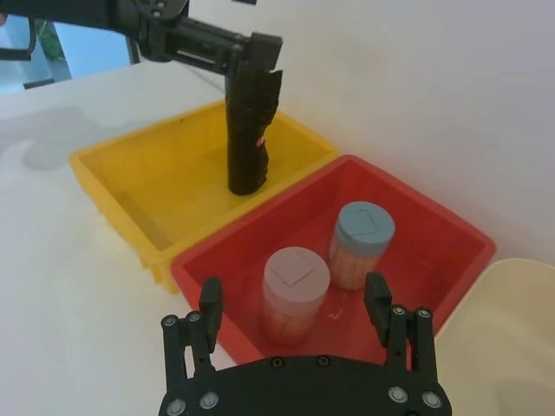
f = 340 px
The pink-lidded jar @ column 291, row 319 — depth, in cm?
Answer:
I'd say 25.8 cm.
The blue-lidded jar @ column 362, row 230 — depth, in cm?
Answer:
I'd say 29.2 cm.
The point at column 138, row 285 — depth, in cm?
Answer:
I'd say 33.6 cm.
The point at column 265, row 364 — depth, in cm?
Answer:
I'd say 11.2 cm.
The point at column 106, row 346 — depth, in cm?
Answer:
I'd say 29.8 cm.
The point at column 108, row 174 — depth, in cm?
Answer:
I'd say 39.3 cm.
